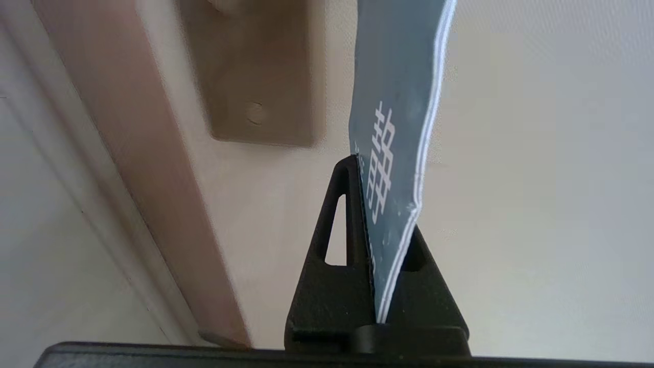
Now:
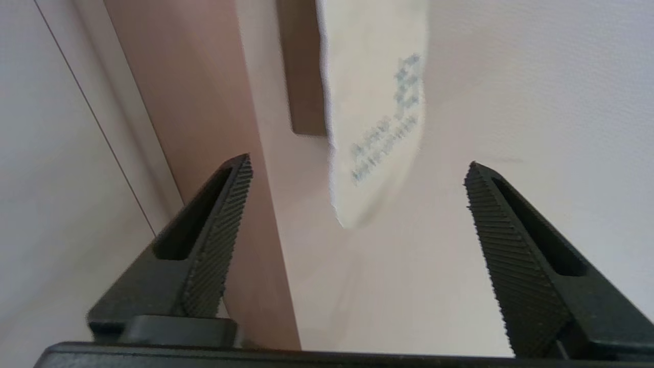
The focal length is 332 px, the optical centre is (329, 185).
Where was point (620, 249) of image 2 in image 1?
[530, 243]
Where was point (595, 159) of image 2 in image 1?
[503, 160]
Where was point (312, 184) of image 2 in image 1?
[242, 184]
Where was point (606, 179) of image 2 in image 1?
[514, 179]
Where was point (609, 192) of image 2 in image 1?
[517, 191]
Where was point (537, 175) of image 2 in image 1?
[453, 174]
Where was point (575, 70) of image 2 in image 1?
[479, 75]
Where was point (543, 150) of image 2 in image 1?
[457, 151]
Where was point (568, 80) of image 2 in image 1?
[474, 84]
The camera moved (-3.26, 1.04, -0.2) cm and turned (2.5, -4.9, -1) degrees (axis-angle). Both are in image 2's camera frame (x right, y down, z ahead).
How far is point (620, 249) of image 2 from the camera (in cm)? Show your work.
Match in image 1: (530, 243)
Lens distortion: small
With the camera's turn undone = (530, 243) rotated by (-2.5, 4.9, 1) degrees = (572, 266)
Parallax in x = 572 - 620 = -48 px
Pixels from centre = 572 - 329 = 243 px
Depth = (focal length * move right - pixels from centre * move ahead) / parallax = (332 * (-3.26) - 243 * (-0.2)) / (-48) = (-1082.32 - (-48.6)) / (-48) = -1033.72 / (-48) = 21.5 cm
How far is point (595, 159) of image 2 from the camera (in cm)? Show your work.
Match in image 1: (503, 160)
Lens distortion: small
With the camera's turn undone = (503, 160) rotated by (-2.5, 4.9, 1) degrees = (541, 177)
Parallax in x = 541 - 595 = -54 px
Pixels from centre = 541 - 329 = 212 px
Depth = (focal length * move right - pixels from centre * move ahead) / parallax = (332 * (-3.26) - 212 * (-0.2)) / (-54) = (-1082.32 - (-42.4)) / (-54) = -1039.92 / (-54) = 19.3 cm
